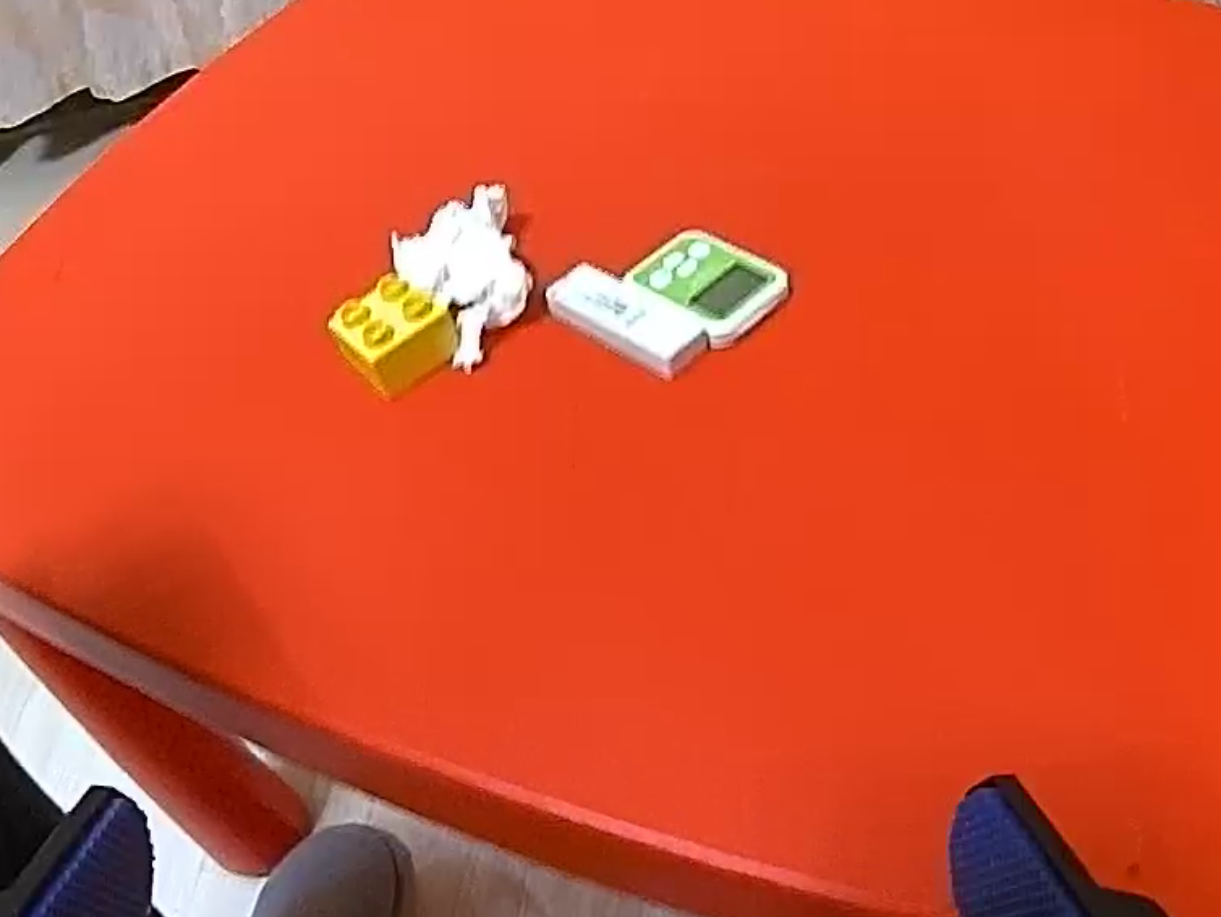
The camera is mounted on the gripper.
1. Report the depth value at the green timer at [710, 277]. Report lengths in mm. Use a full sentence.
Looking through the camera, the green timer at [710, 277] is about 324 mm away.
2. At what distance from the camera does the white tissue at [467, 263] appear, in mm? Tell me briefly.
The white tissue at [467, 263] sits 339 mm from the camera.
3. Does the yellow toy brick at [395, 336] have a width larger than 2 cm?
yes
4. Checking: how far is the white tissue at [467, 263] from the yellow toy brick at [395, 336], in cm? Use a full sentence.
The estimated distance from the yellow toy brick at [395, 336] to the white tissue at [467, 263] is 4.2 cm.
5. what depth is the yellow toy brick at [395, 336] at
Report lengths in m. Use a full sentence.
The distance between the lens and the yellow toy brick at [395, 336] is 0.318 m.
